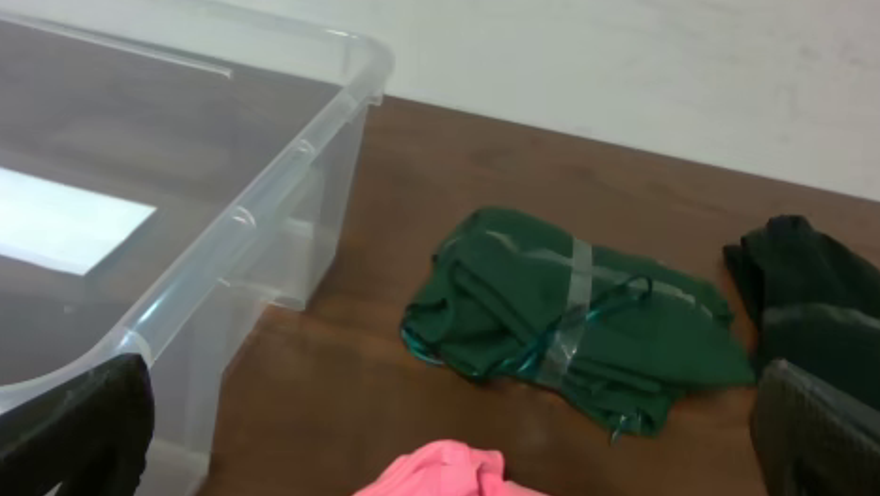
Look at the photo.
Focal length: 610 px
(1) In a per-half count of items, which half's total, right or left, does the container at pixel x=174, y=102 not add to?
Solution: right
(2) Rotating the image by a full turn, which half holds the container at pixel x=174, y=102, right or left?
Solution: left
